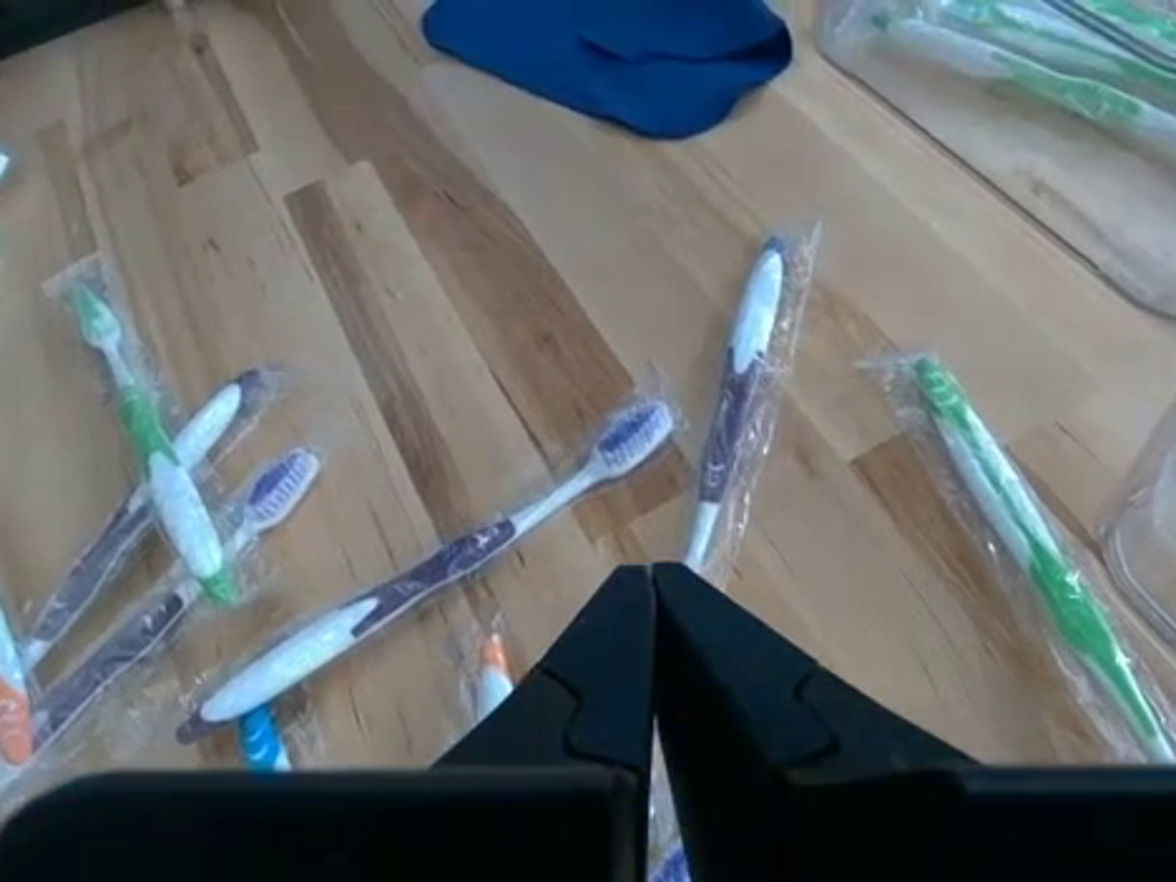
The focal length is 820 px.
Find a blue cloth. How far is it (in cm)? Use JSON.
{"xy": [649, 64], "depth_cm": 38.8}
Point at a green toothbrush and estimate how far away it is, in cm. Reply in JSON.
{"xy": [983, 466], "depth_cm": 25.7}
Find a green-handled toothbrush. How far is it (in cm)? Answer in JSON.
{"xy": [174, 493], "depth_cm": 27.8}
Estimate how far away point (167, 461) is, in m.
0.289
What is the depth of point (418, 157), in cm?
38.0
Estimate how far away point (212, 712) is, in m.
0.244
